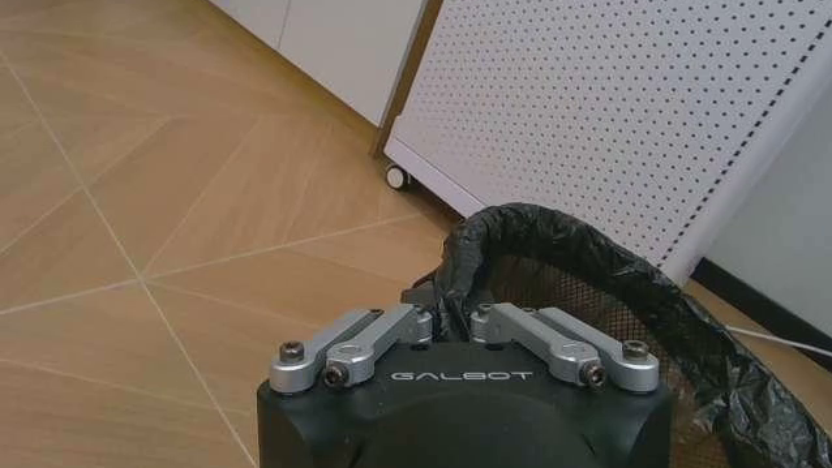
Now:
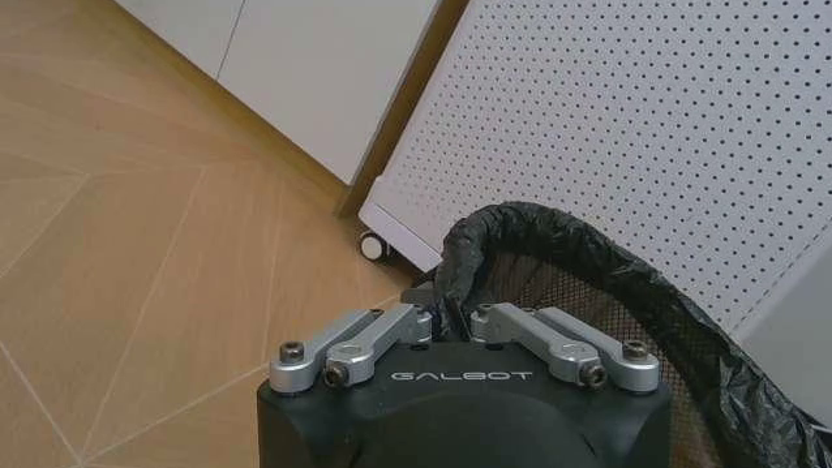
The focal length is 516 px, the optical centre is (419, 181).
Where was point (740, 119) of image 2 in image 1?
[684, 22]
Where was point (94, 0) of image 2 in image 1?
out of view
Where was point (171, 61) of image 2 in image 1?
[247, 42]
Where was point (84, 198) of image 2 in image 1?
[163, 131]
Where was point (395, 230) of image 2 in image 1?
[411, 160]
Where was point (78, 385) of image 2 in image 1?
[143, 238]
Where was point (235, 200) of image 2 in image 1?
[283, 140]
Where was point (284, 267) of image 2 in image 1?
[315, 188]
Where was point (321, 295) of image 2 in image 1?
[342, 208]
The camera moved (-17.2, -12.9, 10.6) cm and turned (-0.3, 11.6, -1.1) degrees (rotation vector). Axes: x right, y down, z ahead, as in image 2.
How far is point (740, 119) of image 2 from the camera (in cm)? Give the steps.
Match in image 1: (684, 22)
Lens distortion: small
Without the rotation = (684, 22) rotated by (0.3, -11.6, 1.1) degrees = (566, 35)
Disparity in x = 566 - 740 = -174 px
Pixels from centre = 566 - 419 = 147 px
Depth = (focal length * move right - pixels from centre * move ahead) / disparity = (516 * (-17.2) - 147 * 10.6) / (-174) = (-8875.2 - 1558.2) / (-174) = -10433.4 / (-174) = 60.0 cm
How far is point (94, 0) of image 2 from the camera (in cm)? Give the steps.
Match in image 1: out of view, so can't triangulate
Estimated depth ~ 132.4 cm
